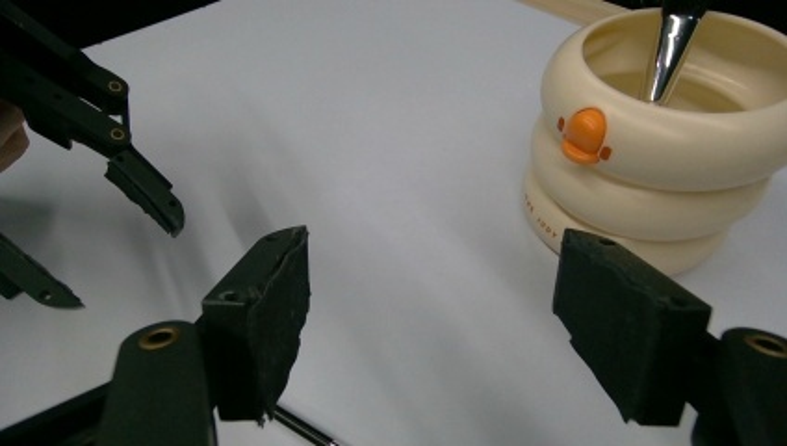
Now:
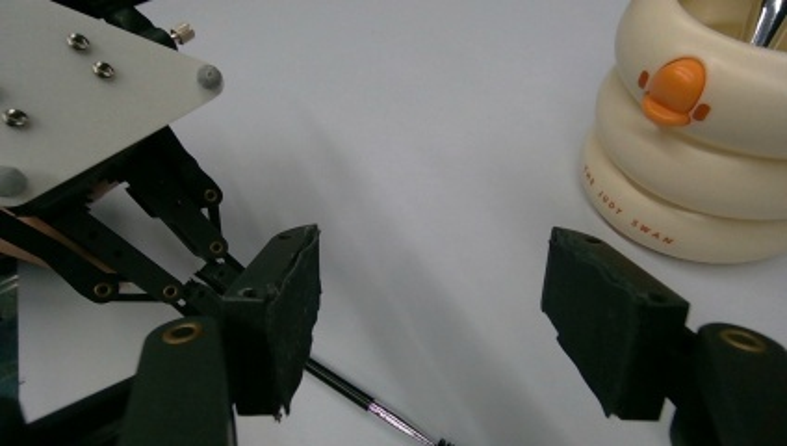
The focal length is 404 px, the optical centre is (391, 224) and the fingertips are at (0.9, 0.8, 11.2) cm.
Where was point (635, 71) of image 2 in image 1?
[555, 117]
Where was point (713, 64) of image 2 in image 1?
[610, 114]
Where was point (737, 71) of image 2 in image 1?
[628, 120]
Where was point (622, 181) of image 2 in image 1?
[556, 209]
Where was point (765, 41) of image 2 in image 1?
[658, 96]
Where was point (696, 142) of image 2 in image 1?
[609, 177]
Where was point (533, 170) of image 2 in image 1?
[484, 197]
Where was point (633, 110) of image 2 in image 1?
[558, 150]
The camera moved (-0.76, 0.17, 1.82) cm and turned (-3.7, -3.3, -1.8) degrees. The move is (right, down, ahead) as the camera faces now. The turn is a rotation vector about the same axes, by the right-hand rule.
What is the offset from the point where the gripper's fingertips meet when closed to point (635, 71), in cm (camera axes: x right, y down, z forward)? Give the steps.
In image 1: (555, 117)
Lens distortion: small
Corrected for the turn = (555, 117) rotated by (3.7, 3.3, 1.8) degrees = (590, 91)
Disparity in x = 590 − 635 = -45 px
Pixels from centre = 590 − 391 = 199 px
Depth = (focal length × move right − pixels from centre × move ahead) / disparity = (404 × (-0.76) − 199 × 1.82) / (-45) = (-307.04 − 362.18) / (-45) = -669.22 / (-45) = 14.9 cm
Right of the camera = (x − centre x) × depth / focal length = (635 − 391) × 14.9 / 404 = 9.0 cm
Down from the camera = (y − centre y) × depth / focal length = (71 − 224) × 14.9 / 404 = -5.6 cm
From the fingertips = (right, down, depth) − fingertips = (9.0, -5.6, 14.9) − (0.9, 0.8, 11.2) = (8.1, -6.4, 3.7) cm
Between the fingers? no
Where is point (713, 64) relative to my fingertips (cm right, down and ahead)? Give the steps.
In image 1: (610, 114)
Lens distortion: small
Corrected for the turn = (610, 114) rotated by (3.7, 3.3, 1.8) degrees = (650, 89)
Disparity in x = 650 − 713 = -63 px
Pixels from centre = 650 − 391 = 259 px
Depth = (focal length × move right − pixels from centre × move ahead) / disparity = (404 × (-0.76) − 259 × 1.82) / (-63) = (-307.04 − 471.38) / (-63) = -778.42 / (-63) = 12.4 cm
Right of the camera = (x − centre x) × depth / focal length = (713 − 391) × 12.4 / 404 = 9.9 cm
Down from the camera = (y − centre y) × depth / focal length = (64 − 224) × 12.4 / 404 = -4.9 cm
From the fingertips = (right, down, depth) − fingertips = (9.9, -4.9, 12.4) − (0.9, 0.8, 11.2) = (9.0, -5.7, 1.2) cm
Between the fingers? no
